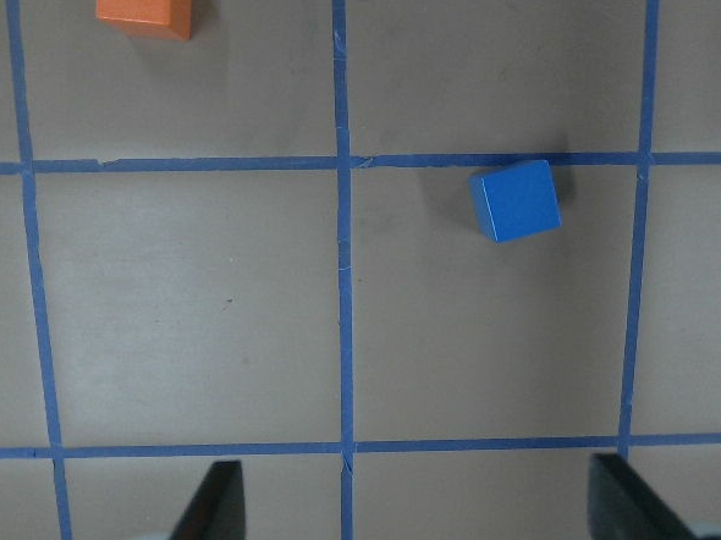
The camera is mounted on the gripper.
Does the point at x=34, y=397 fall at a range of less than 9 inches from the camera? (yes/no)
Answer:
no
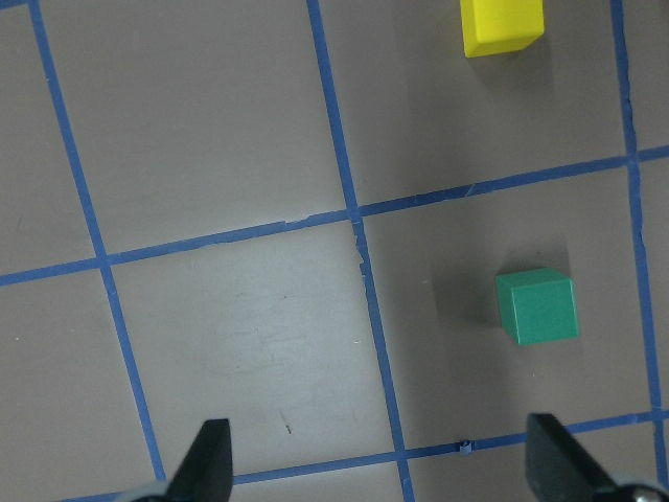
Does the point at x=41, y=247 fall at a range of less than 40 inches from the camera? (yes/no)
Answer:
yes
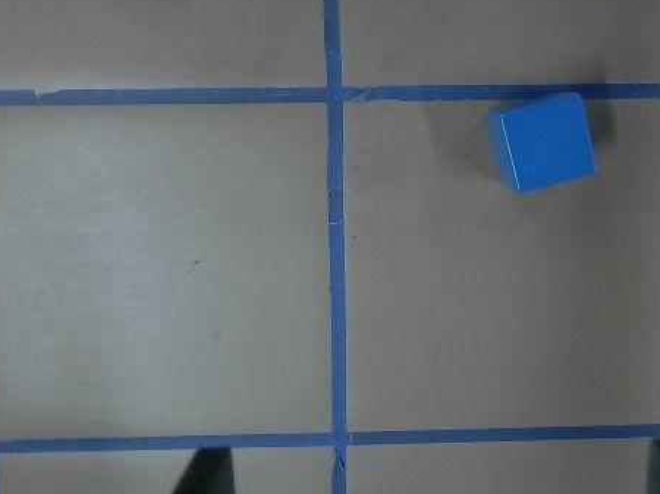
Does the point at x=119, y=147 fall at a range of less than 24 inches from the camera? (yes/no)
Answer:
yes
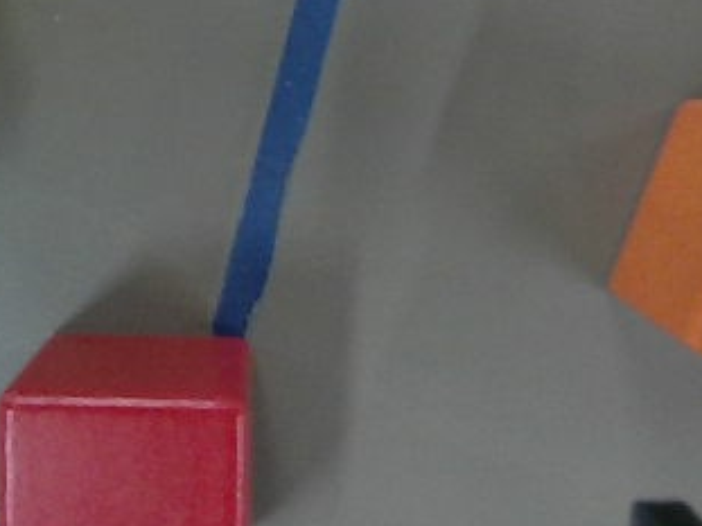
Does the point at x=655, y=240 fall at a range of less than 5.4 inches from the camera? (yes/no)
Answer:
no
